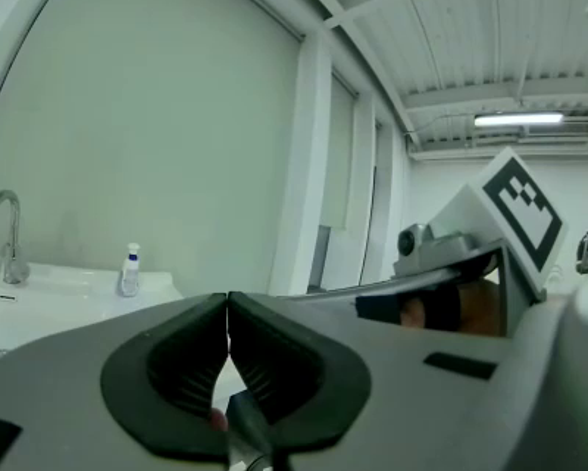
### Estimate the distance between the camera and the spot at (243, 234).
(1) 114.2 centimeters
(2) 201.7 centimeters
(1)

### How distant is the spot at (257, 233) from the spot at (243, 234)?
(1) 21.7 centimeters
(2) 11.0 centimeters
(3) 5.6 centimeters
(2)

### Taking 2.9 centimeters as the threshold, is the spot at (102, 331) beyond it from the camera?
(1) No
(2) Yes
(2)

